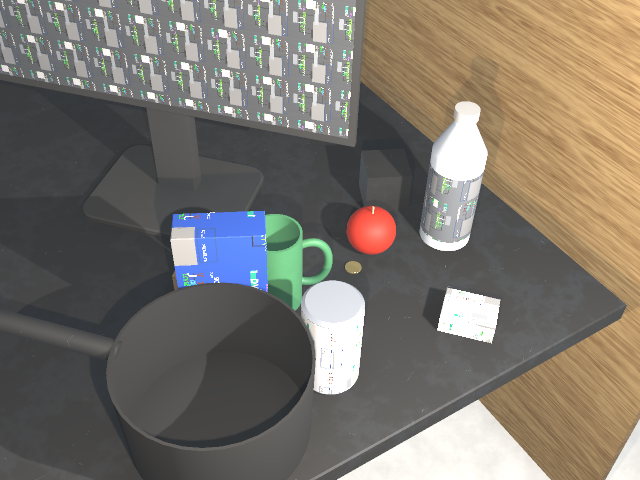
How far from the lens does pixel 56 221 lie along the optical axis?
1035 millimetres

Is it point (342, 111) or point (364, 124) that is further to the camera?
point (364, 124)

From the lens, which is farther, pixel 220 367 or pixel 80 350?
pixel 220 367

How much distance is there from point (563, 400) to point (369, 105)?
0.67 meters

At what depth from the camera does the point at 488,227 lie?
41.16 inches

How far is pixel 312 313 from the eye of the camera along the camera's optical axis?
766 mm

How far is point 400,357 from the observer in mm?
881

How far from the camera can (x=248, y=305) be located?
2.681ft

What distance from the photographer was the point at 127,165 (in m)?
1.11

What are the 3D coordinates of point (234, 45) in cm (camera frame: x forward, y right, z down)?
(87.7, -9.9, -22.5)

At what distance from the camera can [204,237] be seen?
0.76 m

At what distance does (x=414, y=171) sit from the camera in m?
1.13

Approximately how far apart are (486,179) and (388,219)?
483mm

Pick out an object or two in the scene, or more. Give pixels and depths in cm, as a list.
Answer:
- box [469, 315]: 89.2 cm
- monitor [187, 78]: 92.8 cm

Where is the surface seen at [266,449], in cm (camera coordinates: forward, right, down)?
(69.2, -4.9, 19.1)

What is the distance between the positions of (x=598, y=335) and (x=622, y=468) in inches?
18.59

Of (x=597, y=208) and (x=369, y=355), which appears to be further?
(x=597, y=208)

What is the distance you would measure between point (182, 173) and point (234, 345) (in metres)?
0.30
